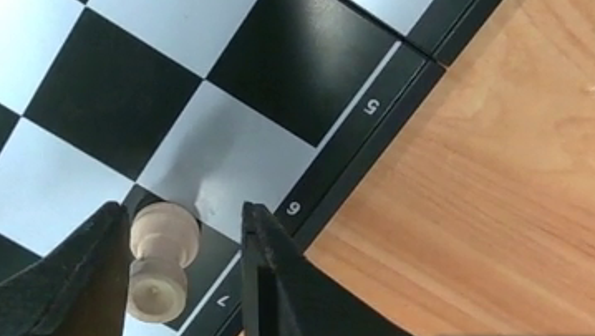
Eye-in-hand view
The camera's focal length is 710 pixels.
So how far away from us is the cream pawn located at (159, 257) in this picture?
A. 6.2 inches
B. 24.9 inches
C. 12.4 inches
A
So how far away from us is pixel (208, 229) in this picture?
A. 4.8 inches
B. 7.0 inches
B
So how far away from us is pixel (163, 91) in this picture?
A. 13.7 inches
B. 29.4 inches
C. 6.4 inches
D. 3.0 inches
C
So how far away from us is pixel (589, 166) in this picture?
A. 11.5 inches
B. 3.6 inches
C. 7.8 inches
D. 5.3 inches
C
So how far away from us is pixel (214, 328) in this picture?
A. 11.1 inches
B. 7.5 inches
B
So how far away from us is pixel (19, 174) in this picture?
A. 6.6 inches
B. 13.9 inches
A
